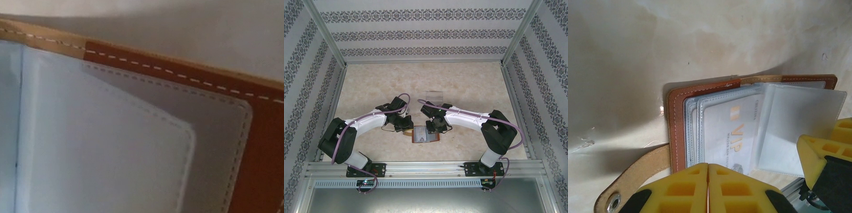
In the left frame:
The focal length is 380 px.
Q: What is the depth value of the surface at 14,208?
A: Close to 11.3 centimetres.
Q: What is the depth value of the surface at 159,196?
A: Close to 8.1 centimetres.
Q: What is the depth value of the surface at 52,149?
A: Close to 10.1 centimetres.
